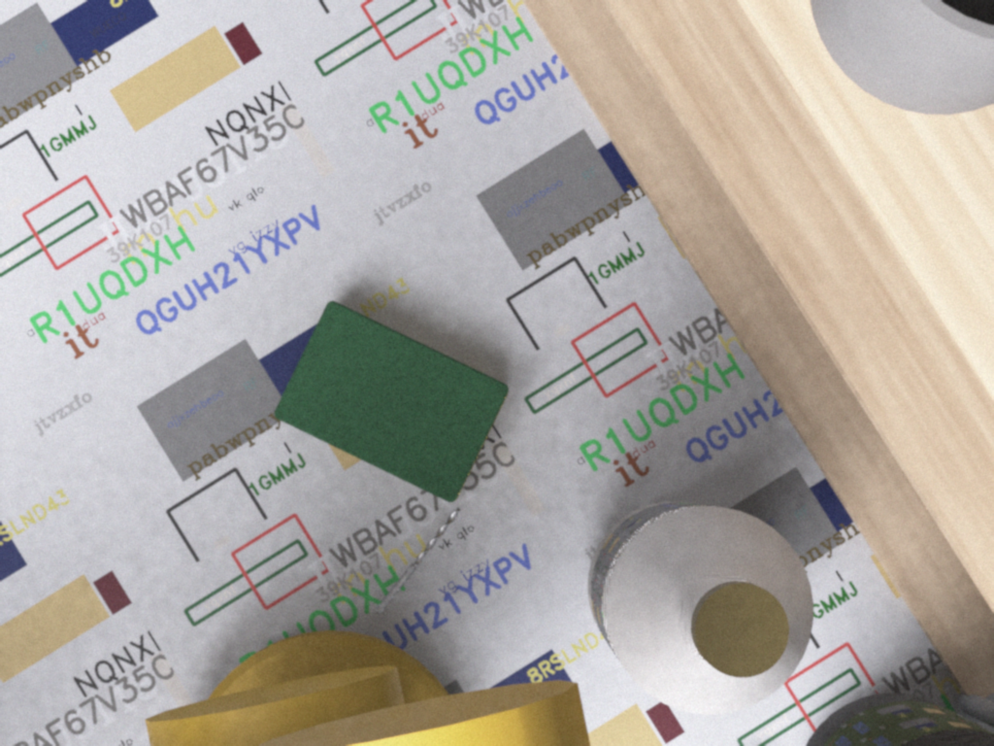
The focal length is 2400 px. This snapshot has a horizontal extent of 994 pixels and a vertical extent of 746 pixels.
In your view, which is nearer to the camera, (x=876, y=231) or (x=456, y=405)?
(x=876, y=231)

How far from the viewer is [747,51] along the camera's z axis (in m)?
0.851

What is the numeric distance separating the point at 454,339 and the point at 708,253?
0.119 m

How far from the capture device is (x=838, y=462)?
1.058 meters

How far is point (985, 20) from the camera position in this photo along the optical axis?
0.633 meters

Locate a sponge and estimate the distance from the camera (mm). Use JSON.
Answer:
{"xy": [391, 401], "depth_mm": 1037}

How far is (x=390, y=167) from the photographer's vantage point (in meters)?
1.074

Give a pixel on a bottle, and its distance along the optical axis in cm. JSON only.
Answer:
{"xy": [701, 604], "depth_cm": 77.0}

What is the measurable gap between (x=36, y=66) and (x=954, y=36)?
0.622 meters

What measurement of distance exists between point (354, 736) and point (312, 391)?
15.64 inches

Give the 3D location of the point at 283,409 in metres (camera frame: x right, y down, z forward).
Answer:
(-0.092, 0.016, 1.037)

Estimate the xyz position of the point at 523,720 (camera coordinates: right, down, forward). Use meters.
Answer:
(0.007, 0.093, 0.641)

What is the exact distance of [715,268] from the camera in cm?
106.2

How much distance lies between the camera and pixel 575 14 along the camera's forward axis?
106.7 cm

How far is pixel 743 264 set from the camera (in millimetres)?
1062

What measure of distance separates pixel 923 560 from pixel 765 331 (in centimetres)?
12.2

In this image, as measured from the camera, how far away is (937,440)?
2.774 feet

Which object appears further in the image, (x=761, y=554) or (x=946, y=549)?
(x=946, y=549)

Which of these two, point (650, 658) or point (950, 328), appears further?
point (650, 658)
